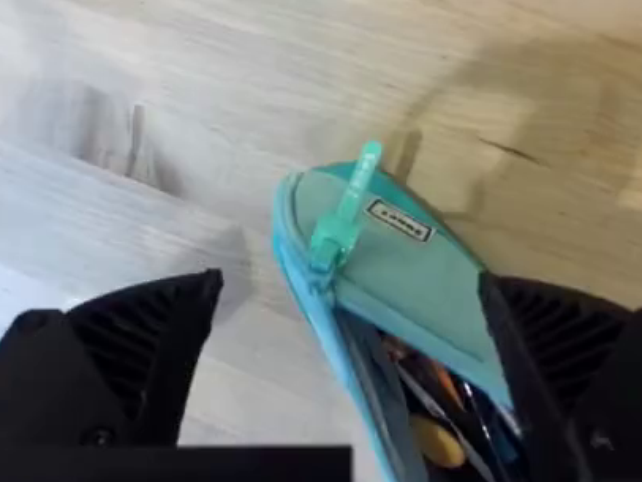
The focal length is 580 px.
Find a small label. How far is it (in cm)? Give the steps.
Location: (385, 212)
Opposite edges: (370, 205), (429, 236)
Apparent size = √((429 − 370)² + (236 − 205)²) = 67 px
Actual size ≈ 3.3 cm
Distance from the camera = focal length × actual size / apparent size = 580 × 3.3 / 67 = 28.6 cm
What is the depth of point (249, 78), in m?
0.332
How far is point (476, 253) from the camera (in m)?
0.317
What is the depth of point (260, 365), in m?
0.363
